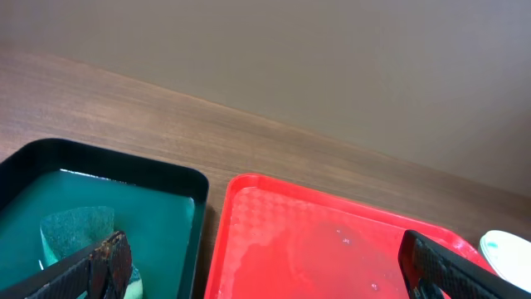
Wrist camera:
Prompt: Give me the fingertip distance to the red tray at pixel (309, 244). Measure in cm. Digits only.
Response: 26.2

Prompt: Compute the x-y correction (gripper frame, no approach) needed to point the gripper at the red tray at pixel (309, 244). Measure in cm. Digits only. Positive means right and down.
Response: 5.5, 18.2

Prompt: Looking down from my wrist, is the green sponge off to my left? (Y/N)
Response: Y

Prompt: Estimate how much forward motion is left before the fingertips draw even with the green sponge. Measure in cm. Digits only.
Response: 10.2

